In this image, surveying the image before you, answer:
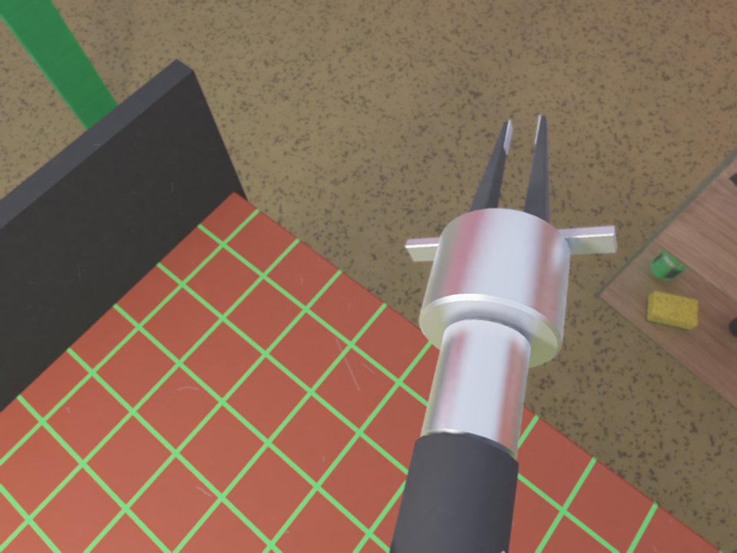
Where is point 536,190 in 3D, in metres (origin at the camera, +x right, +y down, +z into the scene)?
(0.091, -0.047, 0.293)

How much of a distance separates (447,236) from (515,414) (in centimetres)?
9.5

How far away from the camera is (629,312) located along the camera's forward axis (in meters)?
1.250

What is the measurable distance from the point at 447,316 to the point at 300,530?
27.7 centimetres

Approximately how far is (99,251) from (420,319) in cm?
32.4

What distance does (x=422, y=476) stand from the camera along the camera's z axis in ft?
0.688

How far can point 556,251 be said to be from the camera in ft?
0.841

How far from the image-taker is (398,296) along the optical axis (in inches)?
50.63

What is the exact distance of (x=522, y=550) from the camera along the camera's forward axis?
1.397 feet

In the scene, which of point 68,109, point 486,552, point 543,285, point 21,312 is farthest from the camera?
point 68,109

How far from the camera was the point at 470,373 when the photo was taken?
22.8 centimetres

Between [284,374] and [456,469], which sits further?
[284,374]

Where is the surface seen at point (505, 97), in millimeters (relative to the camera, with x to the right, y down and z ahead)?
(390, -510, 1528)

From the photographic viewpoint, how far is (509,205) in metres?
1.382

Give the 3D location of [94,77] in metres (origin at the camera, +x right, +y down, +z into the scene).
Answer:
(-0.691, -0.503, 1.354)

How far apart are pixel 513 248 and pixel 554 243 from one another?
0.99 inches

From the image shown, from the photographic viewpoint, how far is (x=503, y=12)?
1664 mm

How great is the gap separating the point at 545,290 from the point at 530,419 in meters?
0.263

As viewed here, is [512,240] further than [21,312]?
No

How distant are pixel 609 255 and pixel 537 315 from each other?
1.205m

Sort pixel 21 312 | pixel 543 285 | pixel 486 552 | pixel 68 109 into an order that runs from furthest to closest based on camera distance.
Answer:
pixel 68 109, pixel 21 312, pixel 543 285, pixel 486 552

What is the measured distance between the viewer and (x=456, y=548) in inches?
7.44

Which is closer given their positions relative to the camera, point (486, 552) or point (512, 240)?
point (486, 552)
